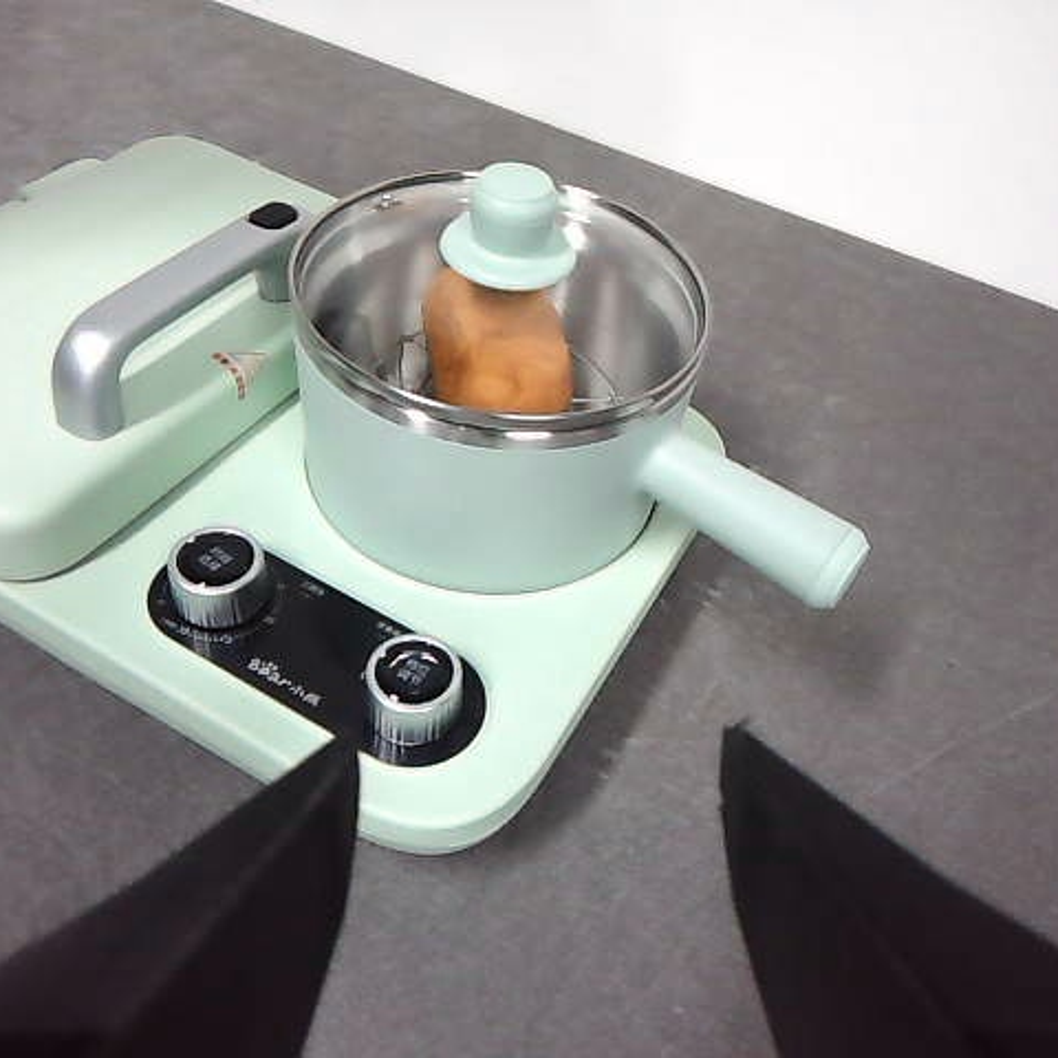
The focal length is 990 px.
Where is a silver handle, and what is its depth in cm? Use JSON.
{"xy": [111, 329], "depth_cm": 35.7}
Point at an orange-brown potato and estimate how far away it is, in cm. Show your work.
Location: (499, 347)
Endpoints: (428, 341), (565, 341)
Apparent size = 565 - 428 = 137 px
Real size ≈ 5.5 cm
Distance from the camera = focal length · real size / apparent size = 990 · 5.5 / 137 = 39.7 cm
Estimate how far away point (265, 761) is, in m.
0.333
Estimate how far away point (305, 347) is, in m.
0.355
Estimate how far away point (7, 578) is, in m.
0.360
